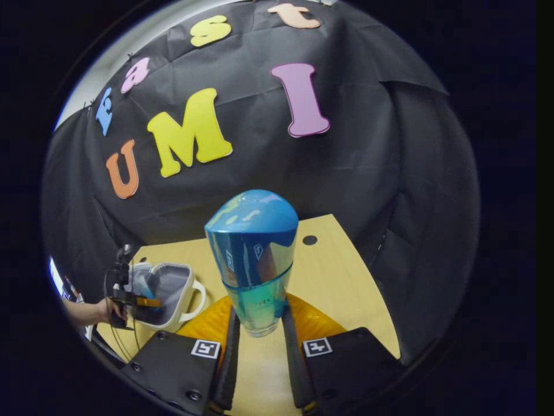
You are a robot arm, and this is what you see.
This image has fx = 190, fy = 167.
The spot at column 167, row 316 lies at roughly 383 mm from the camera.
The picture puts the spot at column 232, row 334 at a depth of 78 mm.
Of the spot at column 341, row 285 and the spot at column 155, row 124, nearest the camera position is the spot at column 341, row 285.
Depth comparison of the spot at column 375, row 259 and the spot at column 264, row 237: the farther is the spot at column 375, row 259.
